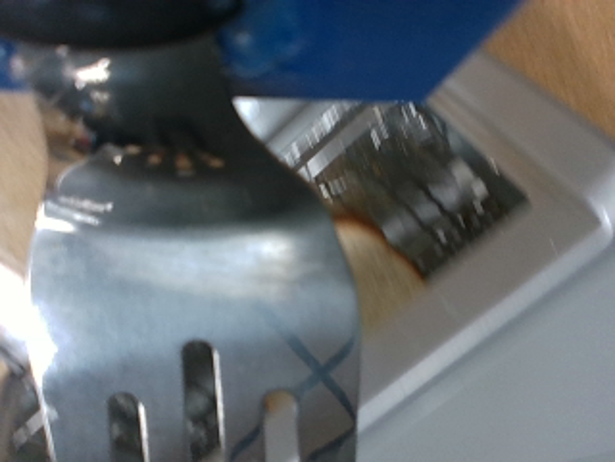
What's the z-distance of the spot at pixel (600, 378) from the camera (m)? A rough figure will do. approximately 0.18 m
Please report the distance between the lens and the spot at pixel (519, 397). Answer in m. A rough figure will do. approximately 0.18 m
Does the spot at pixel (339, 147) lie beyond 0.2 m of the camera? yes
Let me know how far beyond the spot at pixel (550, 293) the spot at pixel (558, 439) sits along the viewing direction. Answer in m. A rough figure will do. approximately 0.03 m
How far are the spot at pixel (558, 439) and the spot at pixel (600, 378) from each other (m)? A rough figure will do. approximately 0.03 m
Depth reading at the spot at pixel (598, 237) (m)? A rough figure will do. approximately 0.16 m
